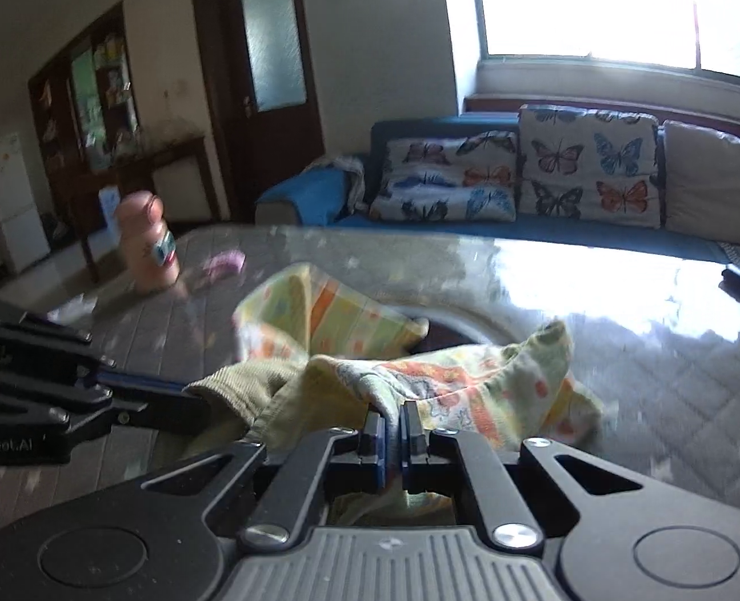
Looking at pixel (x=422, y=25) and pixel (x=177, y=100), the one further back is pixel (x=177, y=100).
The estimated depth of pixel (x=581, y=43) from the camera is 200 cm.
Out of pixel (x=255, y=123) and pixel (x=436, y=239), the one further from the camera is pixel (x=255, y=123).
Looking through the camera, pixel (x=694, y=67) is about 170 cm away.
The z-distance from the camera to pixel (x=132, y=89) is 267 cm.
